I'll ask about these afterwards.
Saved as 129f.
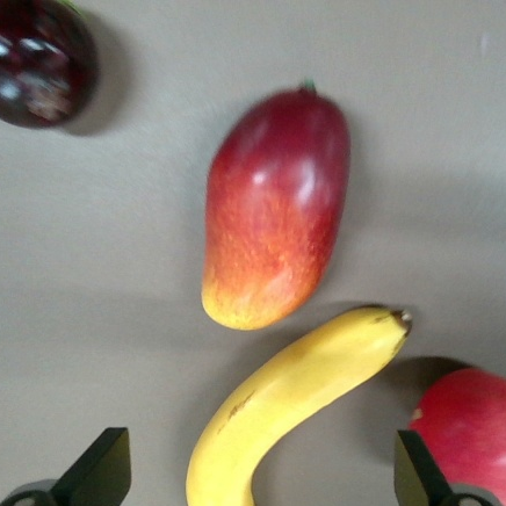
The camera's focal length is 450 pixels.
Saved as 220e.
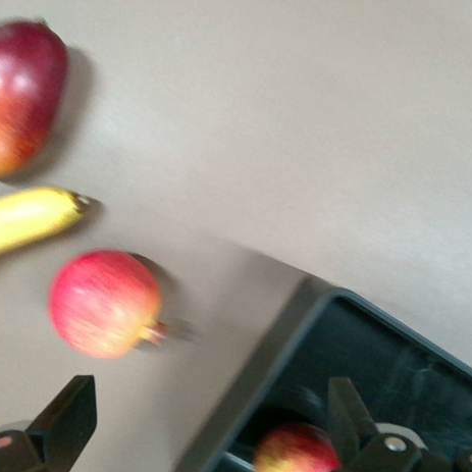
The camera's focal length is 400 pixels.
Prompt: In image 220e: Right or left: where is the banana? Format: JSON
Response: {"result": "left"}

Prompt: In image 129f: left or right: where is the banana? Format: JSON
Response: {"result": "right"}

